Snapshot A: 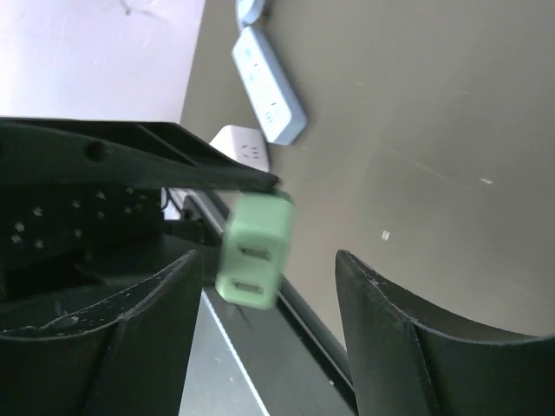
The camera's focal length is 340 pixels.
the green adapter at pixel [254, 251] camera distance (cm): 13.9
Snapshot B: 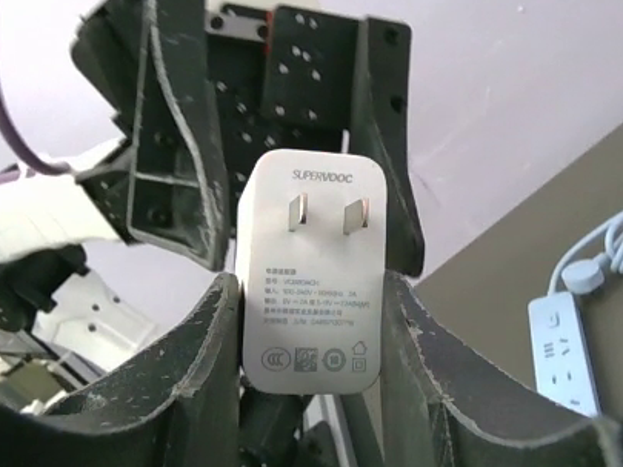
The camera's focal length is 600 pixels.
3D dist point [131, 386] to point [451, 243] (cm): 84.9
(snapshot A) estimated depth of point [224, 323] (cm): 51.3
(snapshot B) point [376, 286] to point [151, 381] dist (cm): 6.3
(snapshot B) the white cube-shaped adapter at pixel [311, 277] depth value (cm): 13.3
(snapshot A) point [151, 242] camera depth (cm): 19.6
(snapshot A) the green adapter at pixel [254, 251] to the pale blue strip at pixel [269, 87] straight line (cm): 29.4
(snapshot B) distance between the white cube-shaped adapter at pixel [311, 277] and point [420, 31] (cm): 73.4
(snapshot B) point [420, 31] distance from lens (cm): 79.5
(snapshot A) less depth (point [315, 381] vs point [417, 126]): point [417, 126]
